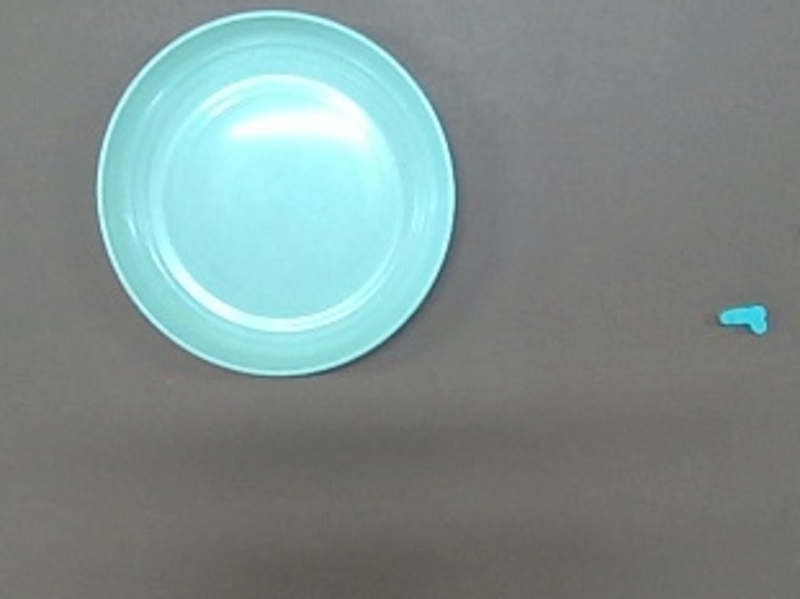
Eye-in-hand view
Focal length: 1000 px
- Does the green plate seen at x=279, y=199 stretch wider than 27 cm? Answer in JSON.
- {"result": false}
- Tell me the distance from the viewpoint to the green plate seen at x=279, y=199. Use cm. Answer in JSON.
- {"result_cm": 56.4}
